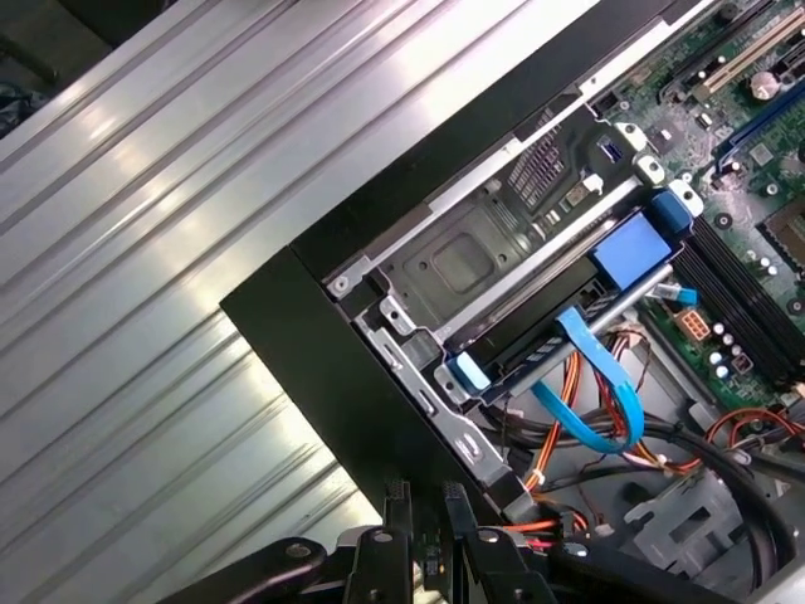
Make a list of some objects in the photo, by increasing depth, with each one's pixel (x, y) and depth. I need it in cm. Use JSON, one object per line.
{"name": "blue flat cable", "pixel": [613, 373], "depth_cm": 19.0}
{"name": "orange wire", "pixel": [569, 391], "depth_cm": 28.2}
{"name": "black cable", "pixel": [777, 467], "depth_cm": 29.0}
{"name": "black cable", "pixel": [532, 434], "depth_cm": 29.1}
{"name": "orange wire", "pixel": [754, 413], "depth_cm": 32.2}
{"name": "black cable", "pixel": [580, 478], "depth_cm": 34.5}
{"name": "green motherboard", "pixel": [722, 107], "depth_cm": 35.0}

